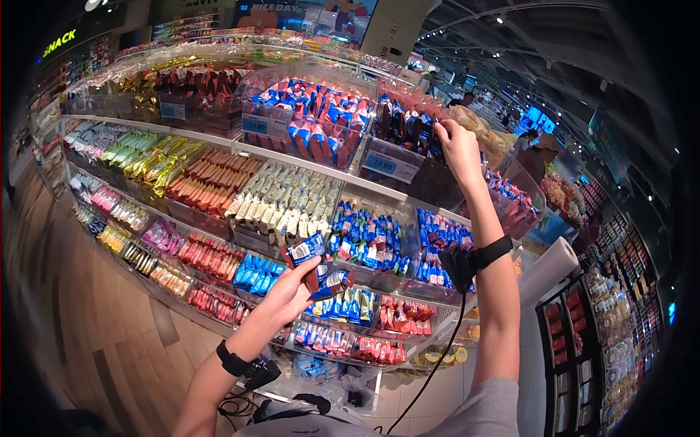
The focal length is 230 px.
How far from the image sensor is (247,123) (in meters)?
0.37

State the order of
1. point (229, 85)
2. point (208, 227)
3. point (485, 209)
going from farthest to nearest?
point (208, 227)
point (229, 85)
point (485, 209)

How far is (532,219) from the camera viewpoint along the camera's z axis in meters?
0.42

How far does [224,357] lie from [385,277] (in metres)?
0.43

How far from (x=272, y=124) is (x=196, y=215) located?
37.3cm

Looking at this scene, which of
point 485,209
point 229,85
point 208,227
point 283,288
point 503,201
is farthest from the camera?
point 208,227

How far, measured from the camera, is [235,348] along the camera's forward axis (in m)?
0.26

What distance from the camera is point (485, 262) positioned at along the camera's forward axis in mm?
253

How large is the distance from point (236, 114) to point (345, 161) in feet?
0.83

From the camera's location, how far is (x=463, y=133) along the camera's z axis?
29.0 centimetres

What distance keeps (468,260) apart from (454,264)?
0.02 m

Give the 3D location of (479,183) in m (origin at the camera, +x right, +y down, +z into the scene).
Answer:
(0.193, -0.052, 0.276)

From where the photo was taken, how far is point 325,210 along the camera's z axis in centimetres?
57.9

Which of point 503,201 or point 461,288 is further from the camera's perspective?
point 503,201

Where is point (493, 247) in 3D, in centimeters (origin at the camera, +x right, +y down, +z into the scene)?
(19.5, 3.7, 24.6)

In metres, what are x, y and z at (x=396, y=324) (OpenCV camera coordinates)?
(0.188, 0.382, 0.737)

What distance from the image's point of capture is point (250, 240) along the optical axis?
1.831 feet

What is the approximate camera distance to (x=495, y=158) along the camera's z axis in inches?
24.91

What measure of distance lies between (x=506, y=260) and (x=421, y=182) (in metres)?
0.23

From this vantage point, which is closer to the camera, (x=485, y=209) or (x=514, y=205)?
(x=485, y=209)

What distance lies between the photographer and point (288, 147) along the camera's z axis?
1.341 ft

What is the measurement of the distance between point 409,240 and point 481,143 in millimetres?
414

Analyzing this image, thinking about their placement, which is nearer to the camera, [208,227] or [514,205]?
[514,205]
